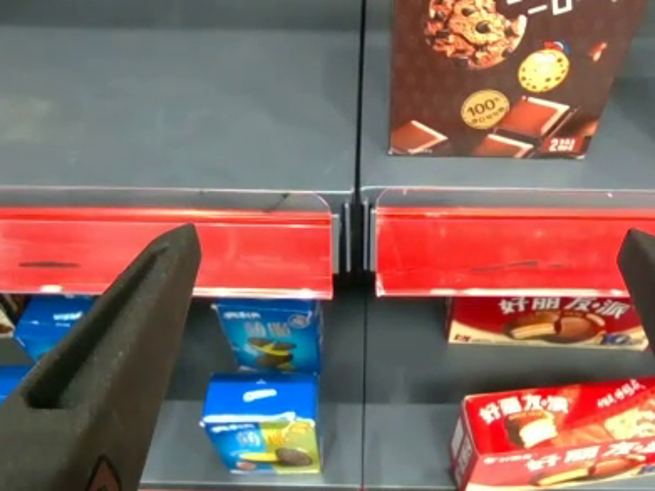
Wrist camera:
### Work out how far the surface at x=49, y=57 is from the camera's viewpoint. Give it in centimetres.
32.0 centimetres

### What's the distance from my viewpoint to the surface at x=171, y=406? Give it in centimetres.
59.1 centimetres

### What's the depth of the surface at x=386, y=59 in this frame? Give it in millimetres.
303 millimetres

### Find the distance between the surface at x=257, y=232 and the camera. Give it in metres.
0.240 metres

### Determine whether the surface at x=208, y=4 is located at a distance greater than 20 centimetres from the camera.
yep

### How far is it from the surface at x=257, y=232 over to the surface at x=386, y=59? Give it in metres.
0.131 metres

